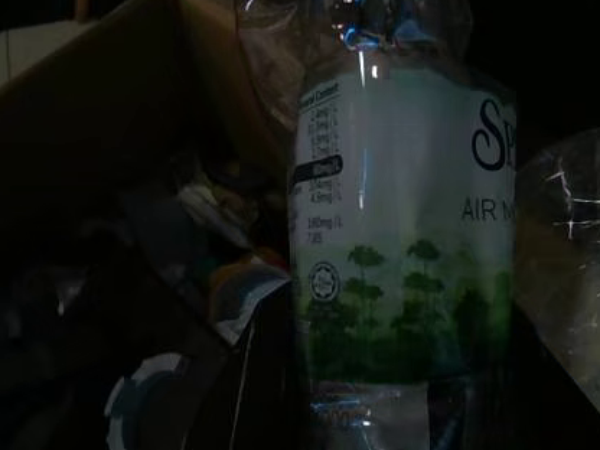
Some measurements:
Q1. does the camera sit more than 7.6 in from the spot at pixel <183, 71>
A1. yes

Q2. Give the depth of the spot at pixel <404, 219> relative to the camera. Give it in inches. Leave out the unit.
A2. 2.6

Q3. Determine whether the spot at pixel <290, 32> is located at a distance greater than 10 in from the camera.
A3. no

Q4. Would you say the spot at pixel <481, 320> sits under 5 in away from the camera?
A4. yes

